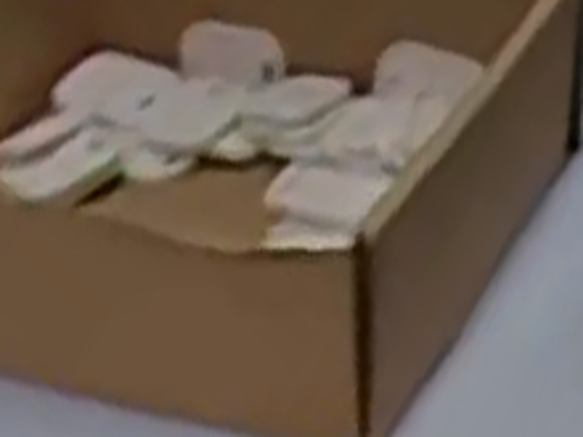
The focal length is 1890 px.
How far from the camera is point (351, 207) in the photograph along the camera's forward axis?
0.607 meters

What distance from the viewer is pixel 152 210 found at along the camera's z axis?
64.9cm

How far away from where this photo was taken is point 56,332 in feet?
1.770

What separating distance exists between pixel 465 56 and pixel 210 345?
18.2cm

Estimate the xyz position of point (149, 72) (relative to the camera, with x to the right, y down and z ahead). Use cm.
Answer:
(-5.2, -5.3, 70.5)

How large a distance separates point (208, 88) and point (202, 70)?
0.032 m

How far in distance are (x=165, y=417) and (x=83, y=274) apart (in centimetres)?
5.2

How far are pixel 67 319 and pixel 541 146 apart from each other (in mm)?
191

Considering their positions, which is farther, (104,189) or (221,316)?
(104,189)

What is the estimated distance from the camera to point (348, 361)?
0.502 meters

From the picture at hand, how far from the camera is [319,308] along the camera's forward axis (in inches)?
19.48

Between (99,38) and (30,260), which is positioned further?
(99,38)

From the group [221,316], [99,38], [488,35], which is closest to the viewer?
[221,316]

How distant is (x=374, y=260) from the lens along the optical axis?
500 millimetres

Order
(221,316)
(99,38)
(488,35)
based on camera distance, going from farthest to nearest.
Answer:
(99,38) → (488,35) → (221,316)

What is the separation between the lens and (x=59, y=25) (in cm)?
71.8

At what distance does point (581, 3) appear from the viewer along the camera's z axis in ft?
2.094

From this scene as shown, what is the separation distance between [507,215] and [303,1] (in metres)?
0.118

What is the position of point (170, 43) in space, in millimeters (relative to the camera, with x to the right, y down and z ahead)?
(-44, -64, 709)

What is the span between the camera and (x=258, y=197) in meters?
0.636

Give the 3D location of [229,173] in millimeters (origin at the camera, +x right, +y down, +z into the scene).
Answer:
(-21, -15, 648)

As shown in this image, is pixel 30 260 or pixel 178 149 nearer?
pixel 30 260

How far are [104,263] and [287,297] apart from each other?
0.053 metres
